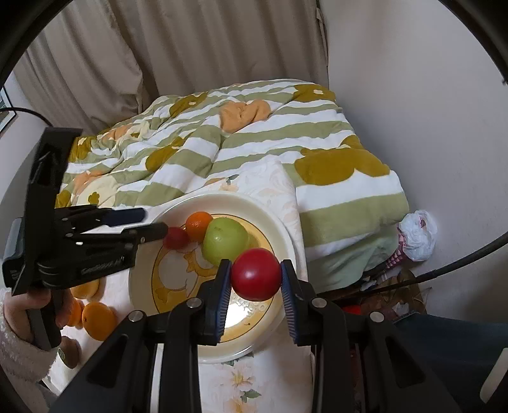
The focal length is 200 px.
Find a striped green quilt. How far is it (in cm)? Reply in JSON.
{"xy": [222, 143], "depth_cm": 66.5}
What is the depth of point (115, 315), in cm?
20.7
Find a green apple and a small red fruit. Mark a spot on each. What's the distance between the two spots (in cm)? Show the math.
Green apple: pixel (224, 241), depth: about 18.6 cm
Small red fruit: pixel (175, 238), depth: about 22.5 cm
Gap across the image: about 6.9 cm
Depth gap = 22.5 - 18.6 = 3.9 cm
Total distance = sqrt(gap across the image^2 + depth gap^2) = sqrt(6.9^2 + 3.9^2) = 7.9 cm
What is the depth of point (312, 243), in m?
0.388
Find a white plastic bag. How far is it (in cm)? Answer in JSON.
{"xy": [417, 235], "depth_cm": 43.1}
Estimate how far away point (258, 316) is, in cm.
18.3
